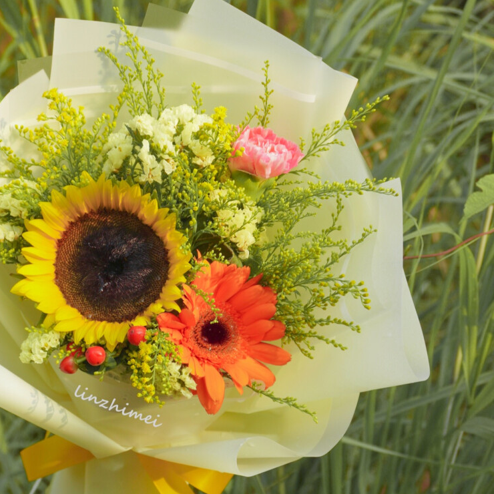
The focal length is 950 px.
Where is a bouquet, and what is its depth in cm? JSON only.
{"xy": [171, 268], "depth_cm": 65.1}
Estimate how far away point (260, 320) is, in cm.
64.7
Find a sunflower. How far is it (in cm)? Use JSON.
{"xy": [102, 261], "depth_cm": 66.7}
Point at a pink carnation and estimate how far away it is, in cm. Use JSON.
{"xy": [264, 153], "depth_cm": 63.9}
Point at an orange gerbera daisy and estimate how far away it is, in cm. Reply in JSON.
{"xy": [226, 332], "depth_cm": 65.5}
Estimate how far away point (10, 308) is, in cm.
72.2
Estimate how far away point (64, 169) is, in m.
0.68
